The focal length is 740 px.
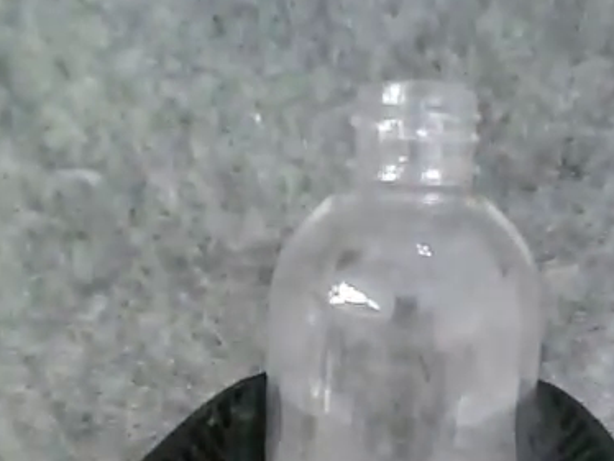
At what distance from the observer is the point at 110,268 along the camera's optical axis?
5.33 inches

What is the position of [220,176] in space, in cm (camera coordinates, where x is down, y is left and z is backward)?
(-0.9, 1.5, -13.2)

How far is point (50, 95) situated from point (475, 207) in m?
0.07

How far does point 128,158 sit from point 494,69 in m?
0.06

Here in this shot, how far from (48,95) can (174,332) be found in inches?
1.76

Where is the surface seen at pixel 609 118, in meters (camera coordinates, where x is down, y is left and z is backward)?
(-0.020, -0.054, -0.129)

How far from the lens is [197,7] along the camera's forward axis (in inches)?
4.95

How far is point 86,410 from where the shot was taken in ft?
0.46

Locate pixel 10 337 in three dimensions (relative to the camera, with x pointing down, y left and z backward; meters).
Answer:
(0.019, 0.052, -0.138)

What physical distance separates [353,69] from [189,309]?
0.05m

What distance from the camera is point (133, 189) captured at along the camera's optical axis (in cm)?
13.2

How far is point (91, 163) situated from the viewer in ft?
0.43

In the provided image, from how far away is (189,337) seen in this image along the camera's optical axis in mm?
138

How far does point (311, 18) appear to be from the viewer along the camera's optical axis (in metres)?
0.13

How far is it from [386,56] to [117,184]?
0.05 meters

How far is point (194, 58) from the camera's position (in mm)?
127

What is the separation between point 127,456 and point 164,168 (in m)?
0.06

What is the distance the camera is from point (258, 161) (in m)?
0.13
